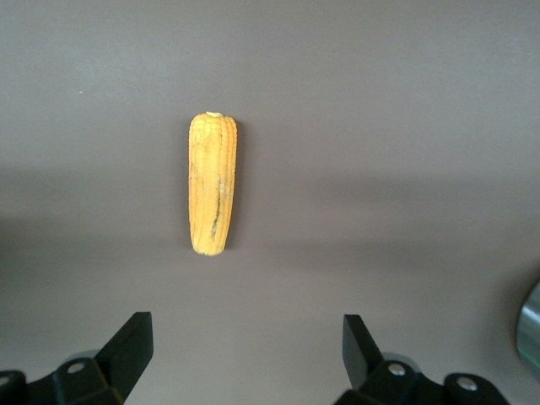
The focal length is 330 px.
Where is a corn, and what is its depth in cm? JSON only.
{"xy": [213, 131], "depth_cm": 32.1}
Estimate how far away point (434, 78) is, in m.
0.350
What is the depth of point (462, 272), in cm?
40.8
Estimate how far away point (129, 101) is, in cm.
35.9
